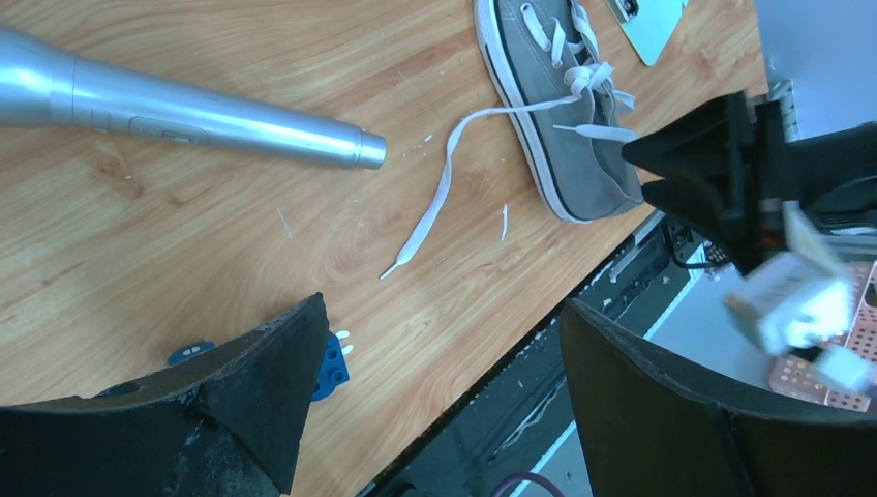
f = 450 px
Should a planner that only sees the right half of the picture be able to grasp the silver microphone at (62,88)? No.
If the sneaker at (537,38) were slid straight toward the silver microphone at (62,88), would it move left or right across the image? Left.
If the sneaker at (537,38) were removed, would the number of items to the right of the gripper, from the camera's view, go down? Yes.
